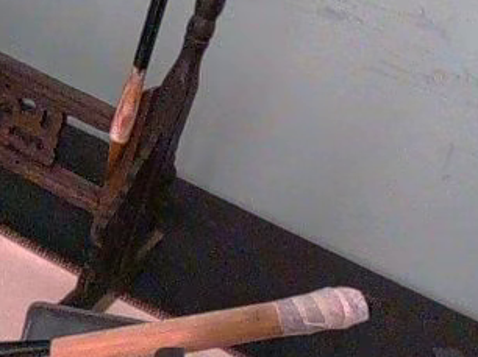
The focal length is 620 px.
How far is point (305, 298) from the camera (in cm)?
23.0
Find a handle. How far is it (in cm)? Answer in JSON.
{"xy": [327, 309], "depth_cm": 22.7}
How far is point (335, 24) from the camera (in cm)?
42.2
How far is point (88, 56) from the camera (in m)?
0.483
